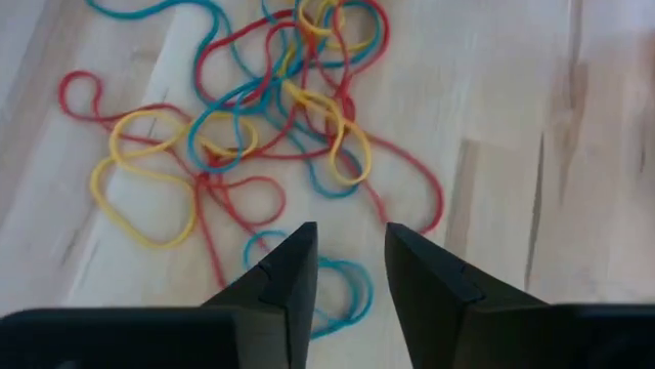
(1) Estimate the camera's range to the surface at (133,256).
Solution: 16.8 centimeters
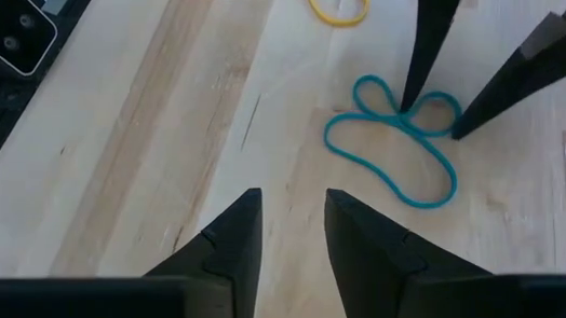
(2) Estimate the camera's range to the surface at (242,146).
Solution: 20.2 centimeters
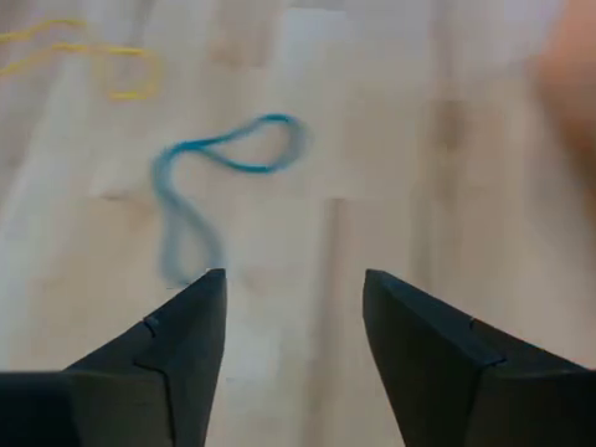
(3) Estimate the camera's range to the surface at (476,80).
Solution: 22.9 centimeters
